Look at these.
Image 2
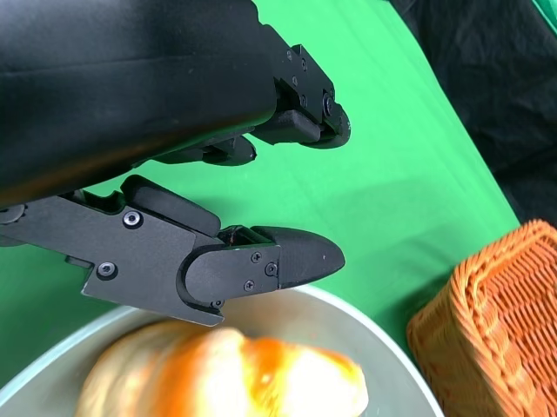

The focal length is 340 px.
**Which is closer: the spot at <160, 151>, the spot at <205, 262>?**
the spot at <160, 151>

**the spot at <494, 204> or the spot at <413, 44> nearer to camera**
the spot at <494, 204>

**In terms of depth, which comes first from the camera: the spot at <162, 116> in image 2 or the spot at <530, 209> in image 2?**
the spot at <162, 116> in image 2

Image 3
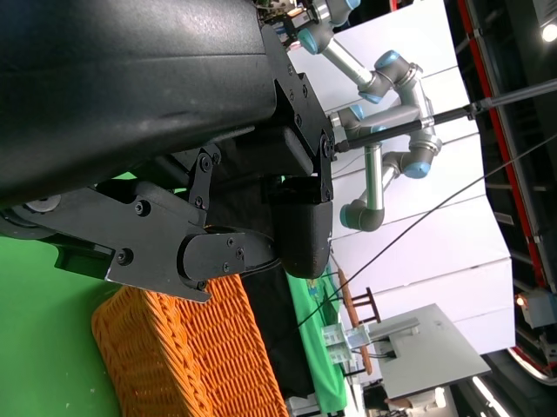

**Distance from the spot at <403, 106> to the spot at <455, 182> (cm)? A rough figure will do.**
about 63 cm

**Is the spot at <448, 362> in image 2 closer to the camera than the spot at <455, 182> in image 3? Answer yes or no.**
yes

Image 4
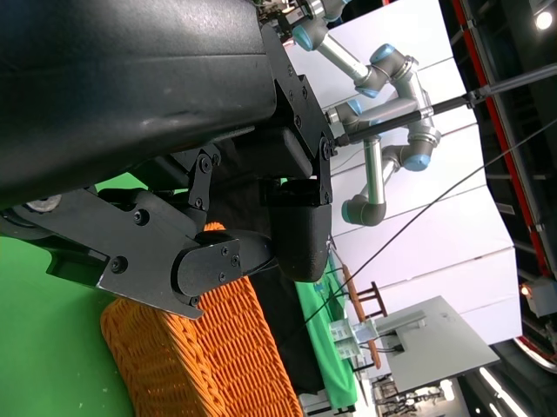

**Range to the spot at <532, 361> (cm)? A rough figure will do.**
about 405 cm

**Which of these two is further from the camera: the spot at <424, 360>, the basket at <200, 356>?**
the spot at <424, 360>

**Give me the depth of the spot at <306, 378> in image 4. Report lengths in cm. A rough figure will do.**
about 87 cm

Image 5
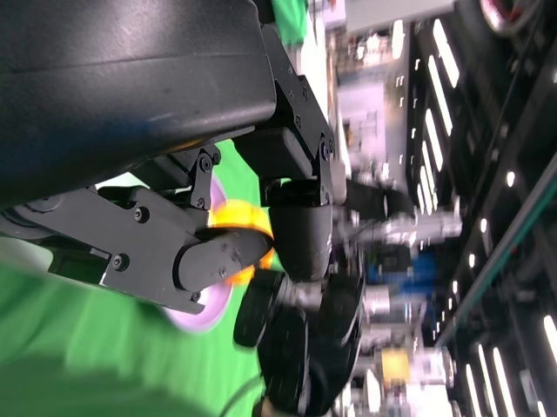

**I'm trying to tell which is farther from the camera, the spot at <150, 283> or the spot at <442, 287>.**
the spot at <442, 287>

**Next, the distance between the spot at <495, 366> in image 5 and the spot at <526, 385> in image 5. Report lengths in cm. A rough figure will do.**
about 59 cm

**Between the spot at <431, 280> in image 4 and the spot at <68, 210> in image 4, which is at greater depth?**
the spot at <431, 280> in image 4

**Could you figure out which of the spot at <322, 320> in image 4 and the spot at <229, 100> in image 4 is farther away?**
the spot at <322, 320> in image 4

